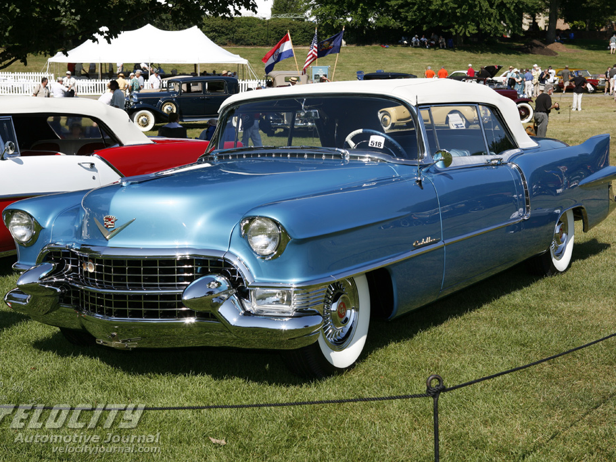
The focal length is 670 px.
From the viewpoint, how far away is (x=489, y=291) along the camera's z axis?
554cm

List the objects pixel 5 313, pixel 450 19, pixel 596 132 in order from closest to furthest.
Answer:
1. pixel 5 313
2. pixel 596 132
3. pixel 450 19

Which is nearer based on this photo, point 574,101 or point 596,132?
point 596,132

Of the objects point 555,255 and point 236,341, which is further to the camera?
point 555,255

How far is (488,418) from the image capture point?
329cm

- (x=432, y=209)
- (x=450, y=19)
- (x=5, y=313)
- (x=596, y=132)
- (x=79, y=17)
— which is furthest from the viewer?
(x=450, y=19)

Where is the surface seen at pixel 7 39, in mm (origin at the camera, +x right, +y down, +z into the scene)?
(-4583, -2921, 10118)

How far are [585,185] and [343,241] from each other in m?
3.43

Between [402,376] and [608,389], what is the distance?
108 cm

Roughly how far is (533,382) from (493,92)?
8.84 ft

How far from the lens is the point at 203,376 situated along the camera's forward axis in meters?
3.77

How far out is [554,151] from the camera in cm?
570

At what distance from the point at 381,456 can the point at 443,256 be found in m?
1.57

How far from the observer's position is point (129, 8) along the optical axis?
11.5 meters

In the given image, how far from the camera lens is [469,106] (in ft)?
16.7

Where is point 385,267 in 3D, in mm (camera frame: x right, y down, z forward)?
(439, 206, 3791)

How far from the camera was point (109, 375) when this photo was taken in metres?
3.81

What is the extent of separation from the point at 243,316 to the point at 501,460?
1.31 m

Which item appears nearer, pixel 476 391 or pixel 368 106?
pixel 476 391

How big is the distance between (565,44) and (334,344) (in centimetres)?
6819

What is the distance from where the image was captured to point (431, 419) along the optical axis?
3.30 m

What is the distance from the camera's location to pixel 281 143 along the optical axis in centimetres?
465

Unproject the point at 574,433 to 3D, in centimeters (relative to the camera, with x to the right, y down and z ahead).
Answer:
(124, 94, 314)
